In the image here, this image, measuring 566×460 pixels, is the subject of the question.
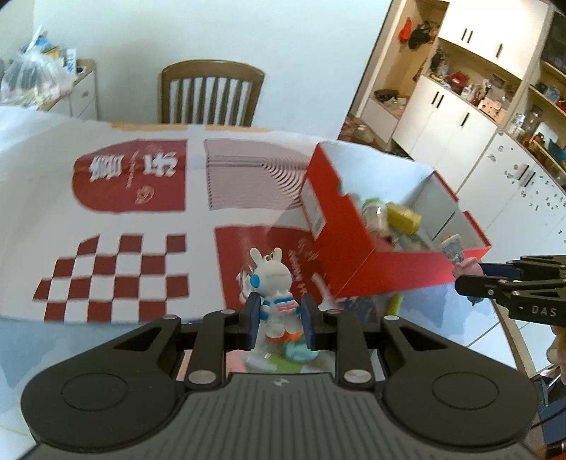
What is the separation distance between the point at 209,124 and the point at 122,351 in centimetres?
127.7

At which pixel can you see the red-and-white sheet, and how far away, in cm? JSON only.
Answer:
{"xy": [142, 219], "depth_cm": 34.4}

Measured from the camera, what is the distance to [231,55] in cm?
95.5

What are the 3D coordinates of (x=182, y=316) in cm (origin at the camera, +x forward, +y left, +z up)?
(27.2, 10.9, -9.0)

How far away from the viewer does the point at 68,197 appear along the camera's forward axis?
0.327m

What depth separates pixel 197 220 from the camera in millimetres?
367

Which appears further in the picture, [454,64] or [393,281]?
[454,64]

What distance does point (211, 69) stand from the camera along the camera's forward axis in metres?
0.944

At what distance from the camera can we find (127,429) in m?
0.037

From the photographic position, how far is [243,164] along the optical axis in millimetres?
470

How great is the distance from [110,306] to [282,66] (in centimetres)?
120.2

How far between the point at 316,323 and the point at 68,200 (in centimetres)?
43.2

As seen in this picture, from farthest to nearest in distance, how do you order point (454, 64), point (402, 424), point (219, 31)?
point (454, 64), point (219, 31), point (402, 424)

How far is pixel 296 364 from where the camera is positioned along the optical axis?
0.833 ft

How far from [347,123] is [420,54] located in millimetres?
1294

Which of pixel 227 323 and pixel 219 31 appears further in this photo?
pixel 219 31

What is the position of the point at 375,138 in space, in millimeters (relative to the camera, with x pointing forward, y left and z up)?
(2782, -1094, 1126)

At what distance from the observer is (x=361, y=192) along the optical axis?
0.489 m

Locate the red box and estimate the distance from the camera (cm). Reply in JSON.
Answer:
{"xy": [354, 255], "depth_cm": 29.6}
